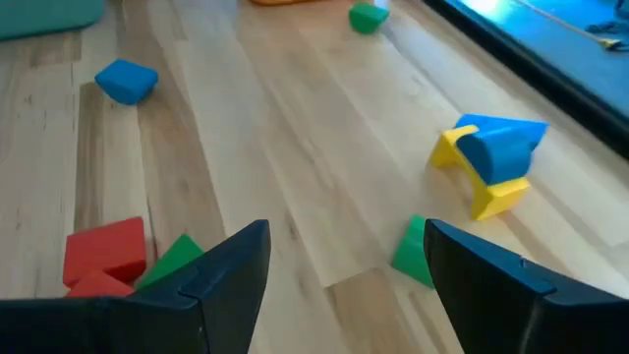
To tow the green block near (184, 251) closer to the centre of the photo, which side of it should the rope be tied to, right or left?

right

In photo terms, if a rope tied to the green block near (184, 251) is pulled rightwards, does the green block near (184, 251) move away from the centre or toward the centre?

toward the centre

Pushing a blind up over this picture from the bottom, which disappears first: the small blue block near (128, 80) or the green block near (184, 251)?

the green block

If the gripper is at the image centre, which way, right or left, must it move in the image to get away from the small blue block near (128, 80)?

right

